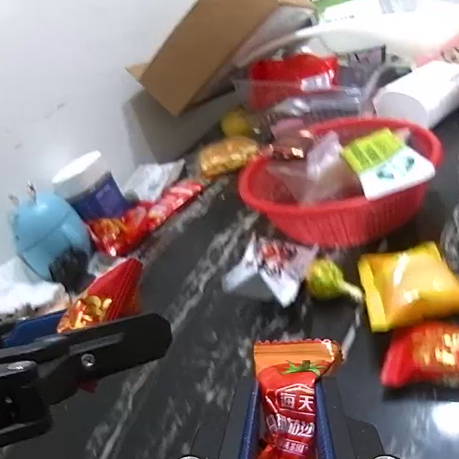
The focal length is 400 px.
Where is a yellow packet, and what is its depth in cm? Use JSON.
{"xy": [415, 286], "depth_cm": 23.6}
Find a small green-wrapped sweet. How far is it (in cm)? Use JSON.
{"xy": [328, 282], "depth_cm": 28.2}
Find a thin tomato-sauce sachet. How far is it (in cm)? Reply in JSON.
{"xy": [284, 451], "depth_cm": 10.5}
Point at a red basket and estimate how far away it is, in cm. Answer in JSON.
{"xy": [351, 217], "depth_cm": 28.8}
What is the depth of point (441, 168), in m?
0.388
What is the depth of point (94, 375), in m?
0.120
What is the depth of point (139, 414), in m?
0.265
